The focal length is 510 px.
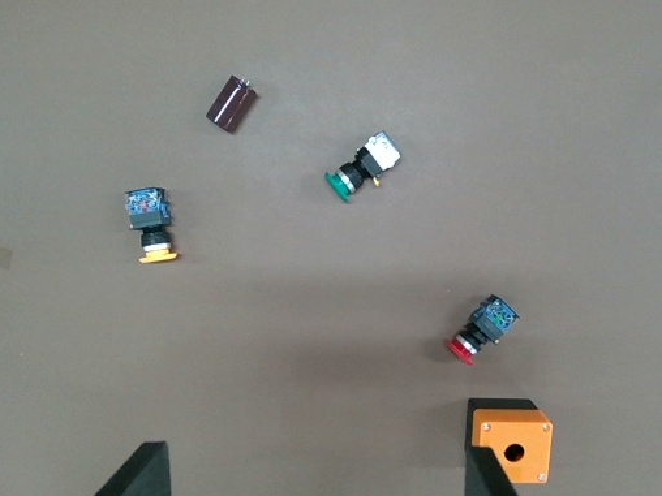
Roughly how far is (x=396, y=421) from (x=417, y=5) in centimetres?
45.9

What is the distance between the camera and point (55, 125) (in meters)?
0.562

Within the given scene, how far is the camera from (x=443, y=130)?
54.2cm

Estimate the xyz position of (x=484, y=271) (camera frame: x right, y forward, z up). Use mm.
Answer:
(172, 558, -27)

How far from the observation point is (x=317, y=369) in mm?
580

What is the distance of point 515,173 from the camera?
1.785 feet

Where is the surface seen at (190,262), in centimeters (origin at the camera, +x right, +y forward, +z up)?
(-15.7, 57.3, -1.7)

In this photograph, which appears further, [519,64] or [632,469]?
[632,469]

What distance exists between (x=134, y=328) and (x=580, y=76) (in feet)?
1.854

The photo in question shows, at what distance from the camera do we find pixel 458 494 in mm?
590

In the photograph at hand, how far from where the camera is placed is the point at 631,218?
543 millimetres

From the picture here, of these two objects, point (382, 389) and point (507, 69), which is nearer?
point (507, 69)

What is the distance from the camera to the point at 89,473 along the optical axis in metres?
0.608

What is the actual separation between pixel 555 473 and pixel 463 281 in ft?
0.870

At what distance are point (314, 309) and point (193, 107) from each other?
0.837 feet

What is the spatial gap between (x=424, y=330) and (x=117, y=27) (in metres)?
0.462

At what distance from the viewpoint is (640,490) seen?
1.897 feet

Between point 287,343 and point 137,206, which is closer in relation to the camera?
point 137,206

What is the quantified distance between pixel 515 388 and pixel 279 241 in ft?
1.055

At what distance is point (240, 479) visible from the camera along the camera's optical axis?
0.600 m

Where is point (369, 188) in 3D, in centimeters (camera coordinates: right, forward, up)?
(4.2, 55.4, 6.5)
